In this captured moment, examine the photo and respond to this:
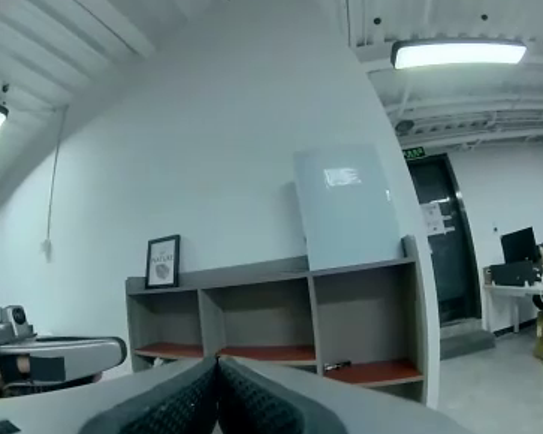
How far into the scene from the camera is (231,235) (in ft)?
2.489

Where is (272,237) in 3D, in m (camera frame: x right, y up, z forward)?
(0.006, -0.064, 0.725)

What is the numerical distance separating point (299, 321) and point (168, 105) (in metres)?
1.109

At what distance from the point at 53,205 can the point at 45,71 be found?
3.542 feet

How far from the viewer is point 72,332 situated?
2.772 ft

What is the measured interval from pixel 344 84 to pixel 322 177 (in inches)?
17.72

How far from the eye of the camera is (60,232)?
104.2 cm

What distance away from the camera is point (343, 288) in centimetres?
63.3

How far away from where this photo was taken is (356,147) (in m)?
0.631

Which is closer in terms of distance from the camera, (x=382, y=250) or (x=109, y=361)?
(x=109, y=361)

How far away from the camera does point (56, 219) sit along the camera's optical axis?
1089 millimetres

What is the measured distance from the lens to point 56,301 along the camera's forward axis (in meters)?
0.933

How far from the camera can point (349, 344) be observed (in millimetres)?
587

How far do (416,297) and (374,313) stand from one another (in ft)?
0.459

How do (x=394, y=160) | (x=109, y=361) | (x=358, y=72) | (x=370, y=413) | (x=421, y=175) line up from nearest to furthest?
(x=370, y=413) → (x=109, y=361) → (x=394, y=160) → (x=358, y=72) → (x=421, y=175)

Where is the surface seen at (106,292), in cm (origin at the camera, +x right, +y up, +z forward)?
(-76.6, -34.5, 83.9)

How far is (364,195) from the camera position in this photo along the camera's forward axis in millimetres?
593

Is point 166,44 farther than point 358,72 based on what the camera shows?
Yes

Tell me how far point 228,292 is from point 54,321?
126.9cm

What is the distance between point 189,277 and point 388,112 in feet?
8.386

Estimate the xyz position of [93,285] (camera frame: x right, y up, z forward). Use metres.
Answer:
(-0.884, -0.327, 0.872)

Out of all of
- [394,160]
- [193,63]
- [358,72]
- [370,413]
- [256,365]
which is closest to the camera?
[370,413]

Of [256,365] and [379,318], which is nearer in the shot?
[256,365]
